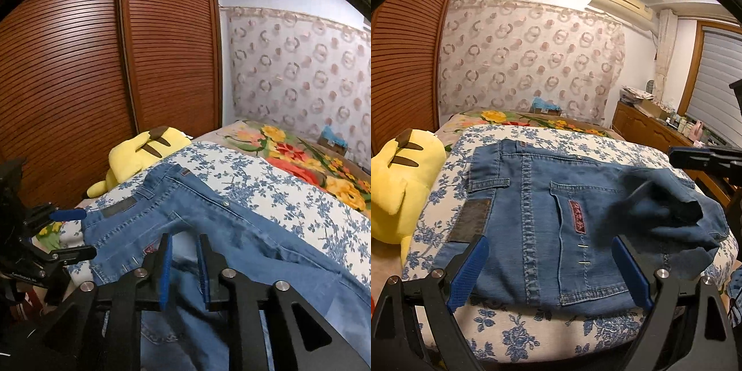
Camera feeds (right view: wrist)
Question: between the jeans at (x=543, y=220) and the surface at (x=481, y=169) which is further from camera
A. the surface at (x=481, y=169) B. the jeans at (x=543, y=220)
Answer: A.

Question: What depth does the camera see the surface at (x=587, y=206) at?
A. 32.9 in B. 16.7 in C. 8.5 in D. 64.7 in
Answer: C.

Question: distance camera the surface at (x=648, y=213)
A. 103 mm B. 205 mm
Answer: B.

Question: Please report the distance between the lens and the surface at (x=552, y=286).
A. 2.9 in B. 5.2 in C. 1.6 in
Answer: B.

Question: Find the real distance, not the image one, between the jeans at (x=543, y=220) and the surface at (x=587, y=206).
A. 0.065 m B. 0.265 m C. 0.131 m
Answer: A.

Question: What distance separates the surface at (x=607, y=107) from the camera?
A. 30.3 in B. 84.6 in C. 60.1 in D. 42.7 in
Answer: B.

